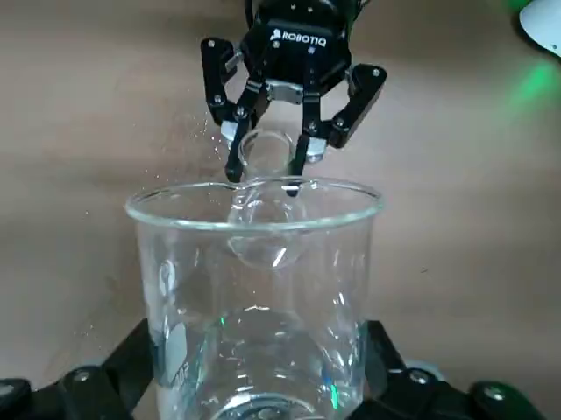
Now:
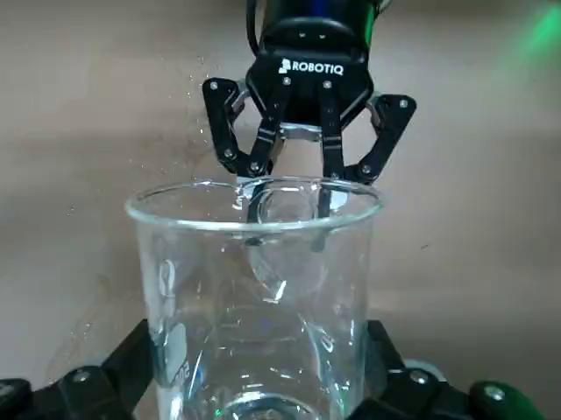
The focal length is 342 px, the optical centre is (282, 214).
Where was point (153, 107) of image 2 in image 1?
[170, 121]
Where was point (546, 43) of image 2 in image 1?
[533, 89]
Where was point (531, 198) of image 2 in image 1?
[523, 226]
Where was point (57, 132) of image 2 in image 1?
[76, 139]
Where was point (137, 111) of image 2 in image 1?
[154, 124]
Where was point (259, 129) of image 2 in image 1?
moved
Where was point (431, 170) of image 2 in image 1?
[430, 195]
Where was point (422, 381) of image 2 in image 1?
on the gripper
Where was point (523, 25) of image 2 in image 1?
[512, 72]
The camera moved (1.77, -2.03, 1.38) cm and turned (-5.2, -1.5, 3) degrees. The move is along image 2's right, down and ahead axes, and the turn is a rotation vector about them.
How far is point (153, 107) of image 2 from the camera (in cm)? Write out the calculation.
Same point in image 1: (170, 121)
Lens distortion: small
With the camera's turn undone = (170, 121) rotated by (5.2, 1.5, -3) degrees = (171, 94)
Shift in x = 171 − 153 = 18 px
Pixels from centre = 171 − 282 = -111 px
Depth = (focal length × move right − pixels from centre × move ahead) / shift = (342 × 1.77 − (-111) × 1.38) / 18 = (605.34 − (-153.18)) / 18 = 758.52 / 18 = 42.1 cm
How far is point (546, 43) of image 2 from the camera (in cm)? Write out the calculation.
Same point in image 1: (533, 89)
Lens distortion: small
With the camera's turn undone = (533, 89) rotated by (5.2, 1.5, -3) degrees = (550, 35)
Shift in y = 35 − 43 = -8 px, too small to triangulate
Depth ≈ 52.8 cm
